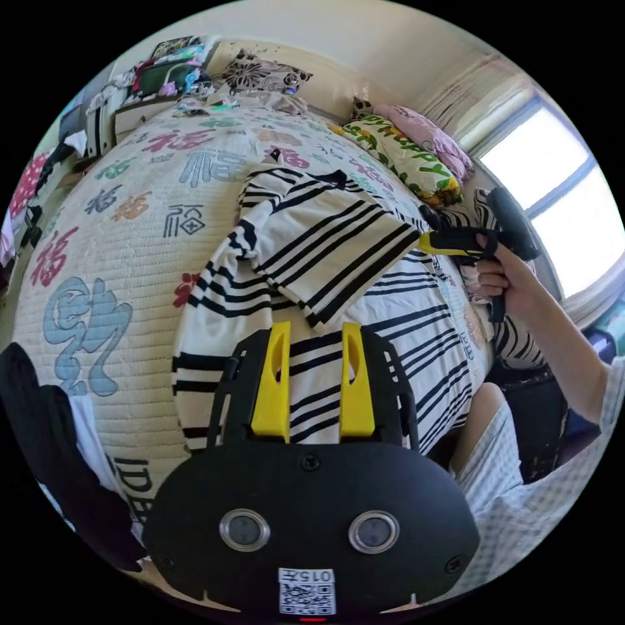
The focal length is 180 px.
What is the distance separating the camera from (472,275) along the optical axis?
63.5cm

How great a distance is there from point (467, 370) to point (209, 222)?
26.28 inches

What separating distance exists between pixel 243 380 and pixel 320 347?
15.5 centimetres

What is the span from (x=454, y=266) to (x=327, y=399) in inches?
33.21

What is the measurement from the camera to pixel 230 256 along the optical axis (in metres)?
0.20

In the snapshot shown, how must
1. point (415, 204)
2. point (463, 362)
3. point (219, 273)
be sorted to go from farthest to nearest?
point (415, 204)
point (463, 362)
point (219, 273)

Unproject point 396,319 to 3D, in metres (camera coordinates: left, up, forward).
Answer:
(-0.148, -0.001, 0.309)

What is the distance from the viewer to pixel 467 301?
1.947 feet

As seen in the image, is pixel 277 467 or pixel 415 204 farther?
pixel 415 204

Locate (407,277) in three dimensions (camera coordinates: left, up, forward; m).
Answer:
(-0.210, 0.094, 0.376)

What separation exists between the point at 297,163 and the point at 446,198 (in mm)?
1278

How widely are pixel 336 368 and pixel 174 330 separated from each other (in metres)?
0.20

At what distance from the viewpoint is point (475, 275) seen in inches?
24.64

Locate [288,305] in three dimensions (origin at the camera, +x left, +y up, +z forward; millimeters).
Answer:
(32, 18, 228)

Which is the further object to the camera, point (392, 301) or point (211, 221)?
point (392, 301)

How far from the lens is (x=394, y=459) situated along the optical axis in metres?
0.04

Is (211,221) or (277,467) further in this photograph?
(211,221)

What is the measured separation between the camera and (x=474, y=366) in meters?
0.43

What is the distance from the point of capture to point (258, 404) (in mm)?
70

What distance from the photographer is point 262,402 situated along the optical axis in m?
0.07

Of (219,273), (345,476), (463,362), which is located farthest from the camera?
(463,362)

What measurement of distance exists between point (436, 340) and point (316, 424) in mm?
326

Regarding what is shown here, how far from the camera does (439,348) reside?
352 mm
